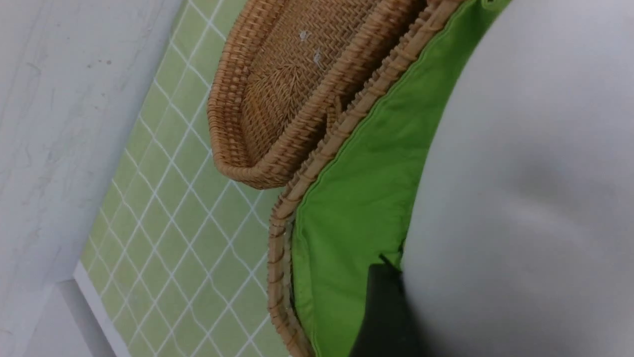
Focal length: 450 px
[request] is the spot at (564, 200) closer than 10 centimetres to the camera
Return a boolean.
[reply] True
